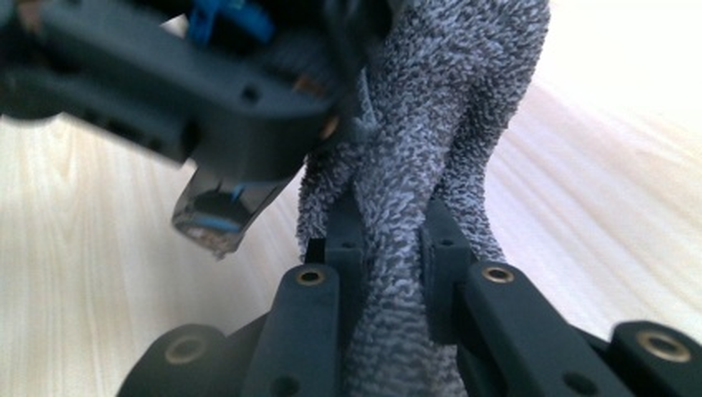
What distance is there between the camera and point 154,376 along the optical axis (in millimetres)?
51

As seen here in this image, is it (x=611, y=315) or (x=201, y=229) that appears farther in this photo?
(x=611, y=315)

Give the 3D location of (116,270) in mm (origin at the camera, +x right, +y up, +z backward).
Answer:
(-161, -50, -246)

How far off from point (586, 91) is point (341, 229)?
23.5cm

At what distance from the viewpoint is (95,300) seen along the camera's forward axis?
9.36 inches

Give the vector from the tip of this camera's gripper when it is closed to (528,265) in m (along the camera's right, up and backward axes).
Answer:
(0.085, -0.029, -0.077)

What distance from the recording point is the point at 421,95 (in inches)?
3.43

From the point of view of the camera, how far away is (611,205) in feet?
0.641

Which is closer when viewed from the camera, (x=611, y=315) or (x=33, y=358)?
(x=611, y=315)

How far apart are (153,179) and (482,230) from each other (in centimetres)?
26.7

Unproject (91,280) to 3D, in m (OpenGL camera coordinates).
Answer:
(-0.179, -0.057, -0.247)

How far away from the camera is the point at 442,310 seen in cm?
7.8

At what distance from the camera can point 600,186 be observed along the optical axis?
0.203 meters

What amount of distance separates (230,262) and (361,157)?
0.166 m

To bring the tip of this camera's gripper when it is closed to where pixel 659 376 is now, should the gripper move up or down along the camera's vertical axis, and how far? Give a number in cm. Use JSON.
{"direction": "down", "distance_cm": 1.7}

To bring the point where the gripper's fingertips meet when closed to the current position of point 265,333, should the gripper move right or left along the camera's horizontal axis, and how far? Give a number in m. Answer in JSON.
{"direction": "left", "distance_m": 0.022}

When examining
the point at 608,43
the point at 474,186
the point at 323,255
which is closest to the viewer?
the point at 323,255

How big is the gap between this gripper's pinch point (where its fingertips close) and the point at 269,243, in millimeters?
135

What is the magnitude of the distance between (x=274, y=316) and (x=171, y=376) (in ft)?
0.054

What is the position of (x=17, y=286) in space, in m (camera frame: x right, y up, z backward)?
(-0.241, -0.064, -0.259)

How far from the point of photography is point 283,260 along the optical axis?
0.728 ft

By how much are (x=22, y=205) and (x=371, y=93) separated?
1.172ft

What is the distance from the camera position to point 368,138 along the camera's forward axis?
9.1 cm

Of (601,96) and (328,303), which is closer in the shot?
(328,303)

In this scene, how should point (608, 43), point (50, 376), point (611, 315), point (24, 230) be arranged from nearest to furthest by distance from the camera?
point (611, 315) → point (50, 376) → point (608, 43) → point (24, 230)

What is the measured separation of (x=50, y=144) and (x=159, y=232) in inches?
7.46

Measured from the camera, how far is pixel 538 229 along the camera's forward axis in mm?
198
